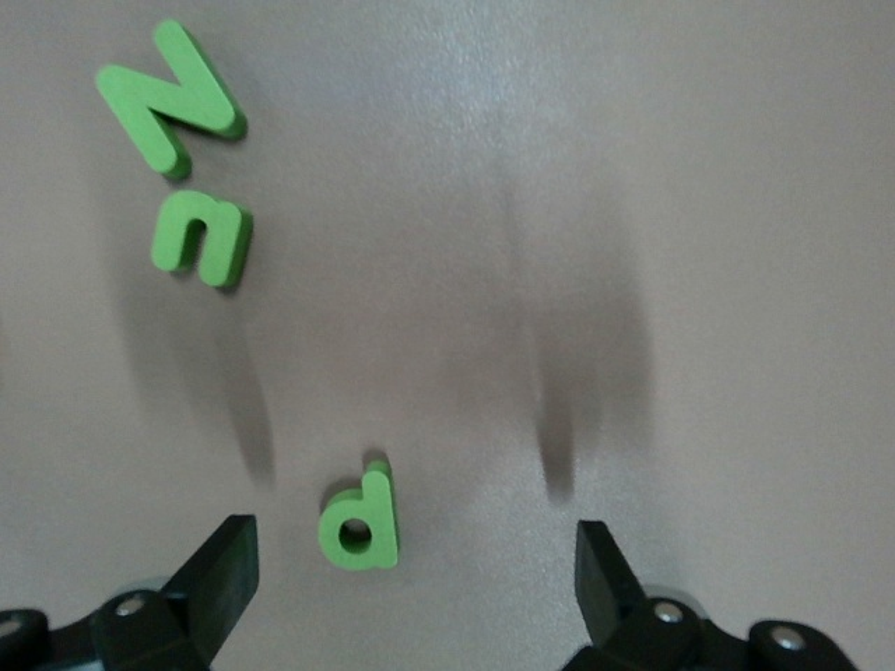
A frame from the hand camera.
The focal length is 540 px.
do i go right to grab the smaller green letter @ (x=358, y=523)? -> no
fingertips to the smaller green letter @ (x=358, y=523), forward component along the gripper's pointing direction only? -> 1 centimeter
